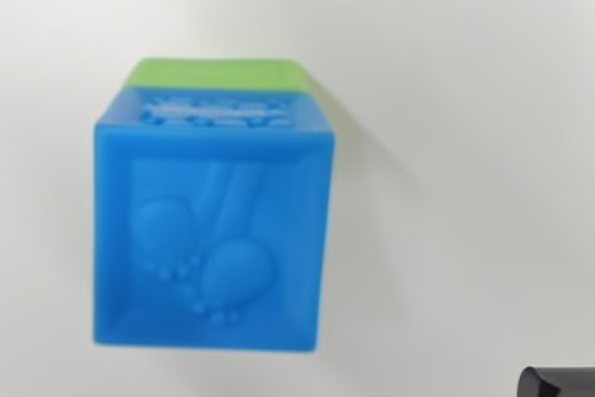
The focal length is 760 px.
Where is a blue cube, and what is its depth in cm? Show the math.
Position in the image: (212, 149)
Opposite edges: (95, 205), (326, 205)
Apparent span = 326 - 95 = 231 px
Actual span ~ 5.2 cm
Distance = focal length * actual span / apparent span = 760 * 5.2 / 231 = 17.1 cm
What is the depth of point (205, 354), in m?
0.29
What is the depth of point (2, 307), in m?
0.29
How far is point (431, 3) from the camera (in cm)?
25.9
